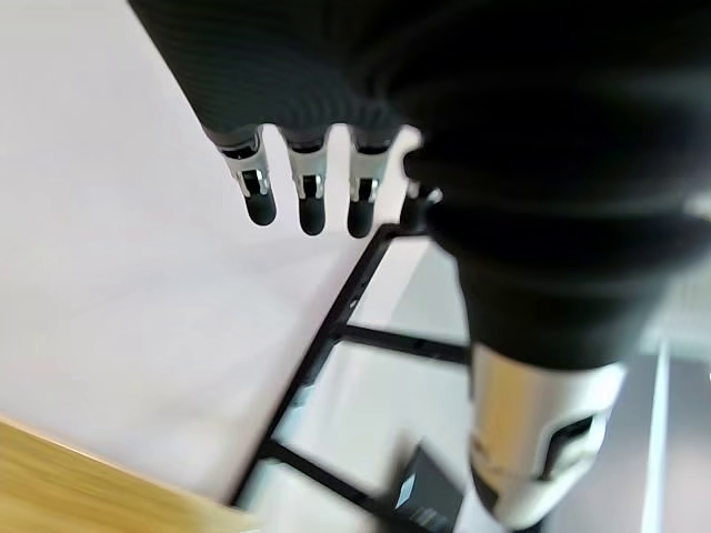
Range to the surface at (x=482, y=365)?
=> 73 mm
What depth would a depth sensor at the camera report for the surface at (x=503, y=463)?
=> 84 mm
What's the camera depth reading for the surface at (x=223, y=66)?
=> 69 mm
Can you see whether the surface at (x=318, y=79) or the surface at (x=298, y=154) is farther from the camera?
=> the surface at (x=298, y=154)
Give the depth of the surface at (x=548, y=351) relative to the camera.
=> 60 mm
